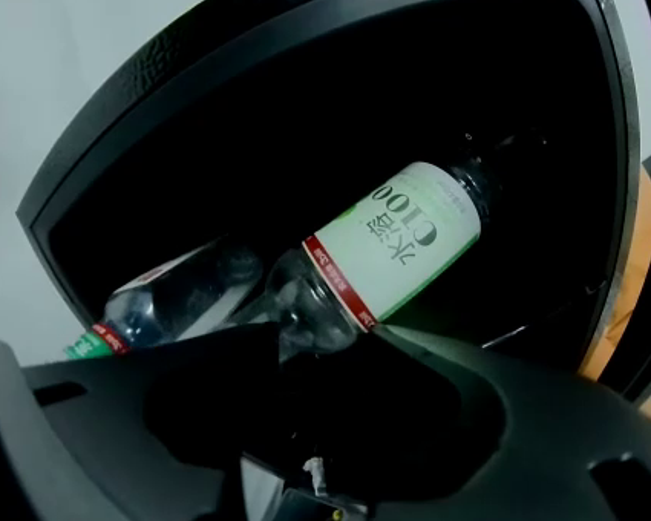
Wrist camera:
- Can you tell me which is farther away, point column 140, row 129 or point column 418, row 199?
- Point column 418, row 199.
- what's the real distance the pale-label bottle at column 391, row 242 to point column 140, row 129
- 11.7 centimetres.
- What depth would a depth sensor at the camera report for point column 467, row 135?
- 10.8 centimetres.
